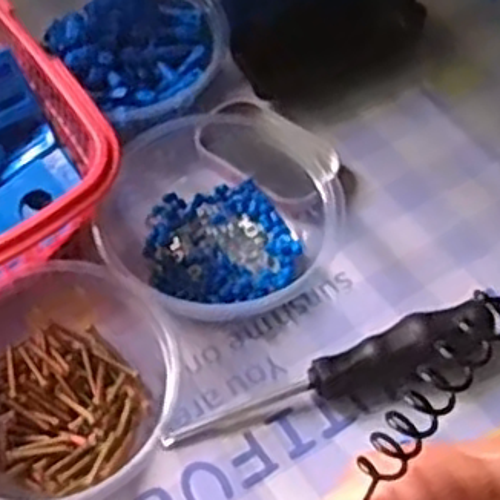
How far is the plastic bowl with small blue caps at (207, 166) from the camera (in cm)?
46.6
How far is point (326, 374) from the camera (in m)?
0.401
